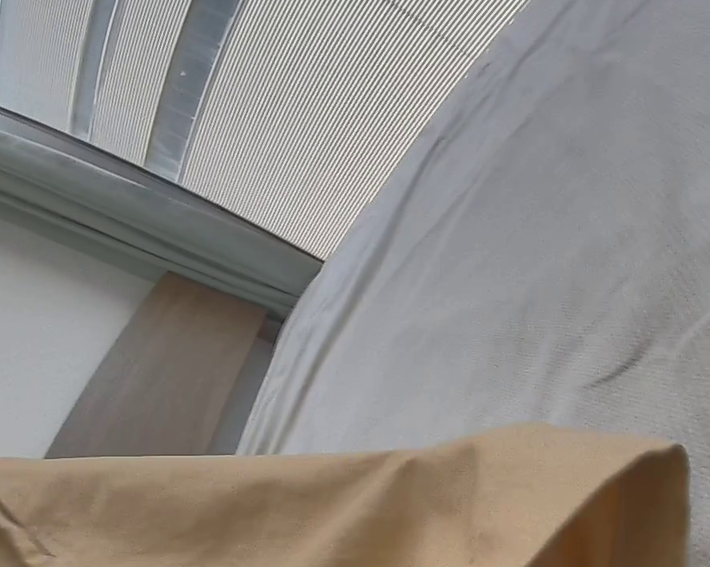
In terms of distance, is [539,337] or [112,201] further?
[112,201]

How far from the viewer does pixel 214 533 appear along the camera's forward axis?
0.15 m

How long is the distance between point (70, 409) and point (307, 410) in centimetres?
88.6

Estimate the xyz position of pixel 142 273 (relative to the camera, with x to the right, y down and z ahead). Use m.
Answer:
(-0.759, -0.069, 1.455)

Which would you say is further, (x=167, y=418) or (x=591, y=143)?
(x=167, y=418)

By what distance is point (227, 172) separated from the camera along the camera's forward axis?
1.36m

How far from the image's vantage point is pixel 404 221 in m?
0.58

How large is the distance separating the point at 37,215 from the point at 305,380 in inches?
52.43

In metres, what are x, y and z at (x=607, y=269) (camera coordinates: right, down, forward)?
(0.110, -0.012, 0.167)

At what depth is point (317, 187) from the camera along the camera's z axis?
52.27 inches

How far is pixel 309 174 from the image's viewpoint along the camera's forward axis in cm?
131.0

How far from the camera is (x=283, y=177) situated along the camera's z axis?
133.1 cm

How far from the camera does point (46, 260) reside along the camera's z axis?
135.0 cm

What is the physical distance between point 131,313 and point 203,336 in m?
0.28

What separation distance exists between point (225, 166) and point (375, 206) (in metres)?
0.62

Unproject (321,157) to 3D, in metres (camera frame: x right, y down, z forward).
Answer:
(-0.101, -0.376, 1.274)

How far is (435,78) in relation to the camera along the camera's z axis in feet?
3.57

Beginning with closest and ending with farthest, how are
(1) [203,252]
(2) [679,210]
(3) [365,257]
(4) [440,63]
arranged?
(2) [679,210] → (3) [365,257] → (4) [440,63] → (1) [203,252]

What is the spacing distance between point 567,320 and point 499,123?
330mm

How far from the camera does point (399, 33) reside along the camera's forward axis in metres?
1.05

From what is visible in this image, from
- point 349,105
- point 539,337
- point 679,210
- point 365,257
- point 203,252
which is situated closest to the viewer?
point 679,210

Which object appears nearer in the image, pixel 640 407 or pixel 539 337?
pixel 640 407

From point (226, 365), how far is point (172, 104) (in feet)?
2.72
